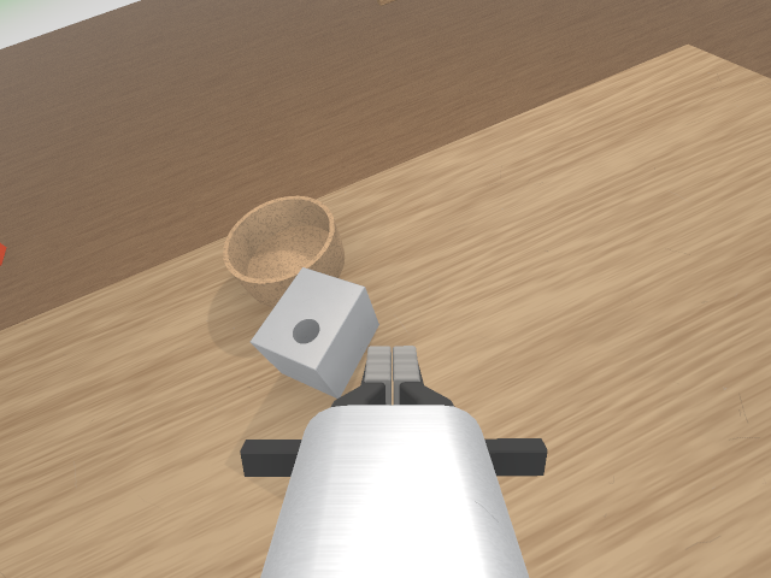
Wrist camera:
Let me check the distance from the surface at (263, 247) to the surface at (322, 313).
15 cm.

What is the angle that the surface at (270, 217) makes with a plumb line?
1°.

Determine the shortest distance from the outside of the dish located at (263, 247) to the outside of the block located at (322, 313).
1 cm.

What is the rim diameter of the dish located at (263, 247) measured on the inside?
9 cm.

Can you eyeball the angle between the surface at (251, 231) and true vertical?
1°.

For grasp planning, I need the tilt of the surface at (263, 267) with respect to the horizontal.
0°.

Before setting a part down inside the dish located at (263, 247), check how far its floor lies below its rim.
3 cm.

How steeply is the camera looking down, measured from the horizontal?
54°.

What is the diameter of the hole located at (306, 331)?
2 cm.

